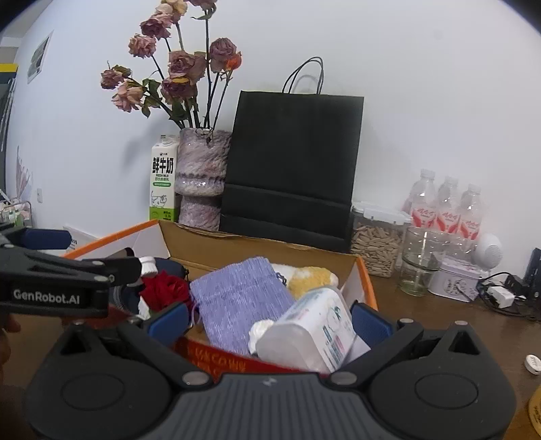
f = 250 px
In the real scene, the spot at <232, 279> and the white bottle at <311, 334> are separated by 4.2 inches, point to point.
Going straight from the spot at <380, 158> to the spot at <328, 281> covers 13.8 inches.
The real-world distance between the spot at <173, 245> and the spot at <433, 63> is approximately 26.8 inches.
